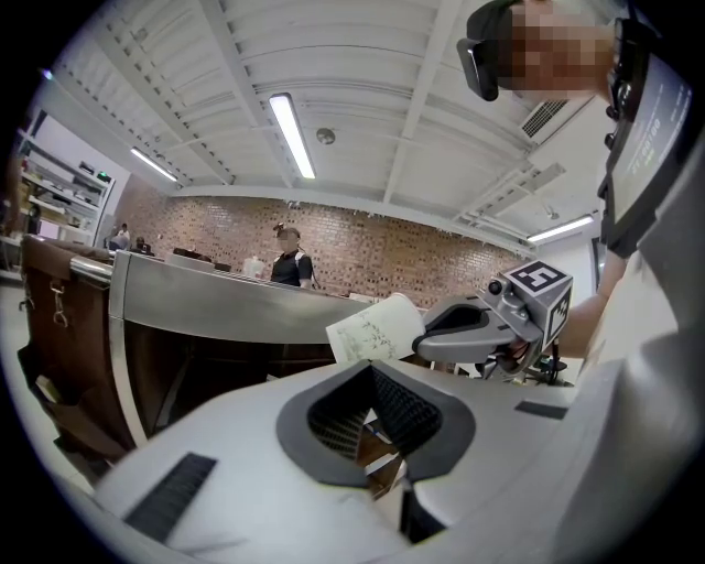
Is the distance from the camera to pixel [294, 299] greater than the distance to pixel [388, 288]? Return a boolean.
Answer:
False
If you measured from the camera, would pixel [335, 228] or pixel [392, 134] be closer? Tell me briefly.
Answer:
Pixel [392, 134], I think.
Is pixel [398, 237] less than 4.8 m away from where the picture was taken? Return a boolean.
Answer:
True
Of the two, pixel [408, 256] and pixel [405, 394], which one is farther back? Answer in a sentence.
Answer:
Pixel [408, 256], it's more distant.
